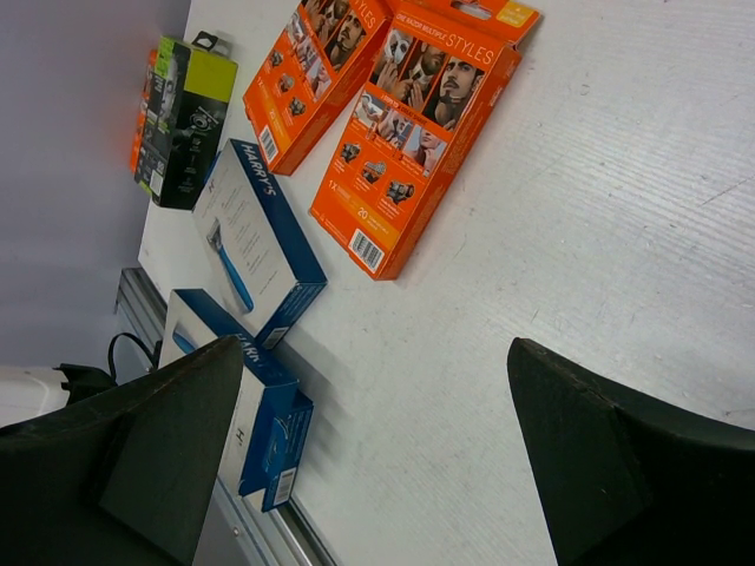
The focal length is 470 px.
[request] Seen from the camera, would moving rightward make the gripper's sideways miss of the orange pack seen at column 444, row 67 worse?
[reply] No
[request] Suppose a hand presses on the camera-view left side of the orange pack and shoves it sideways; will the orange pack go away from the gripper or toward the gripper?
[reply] Away from the gripper
